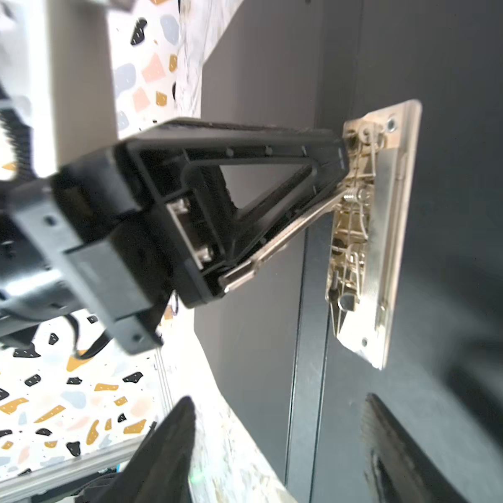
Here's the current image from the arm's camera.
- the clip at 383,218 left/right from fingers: right by 4.3 cm
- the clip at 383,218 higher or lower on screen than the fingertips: higher
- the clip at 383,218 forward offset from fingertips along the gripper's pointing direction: 4.3 cm
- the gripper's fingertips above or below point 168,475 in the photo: above
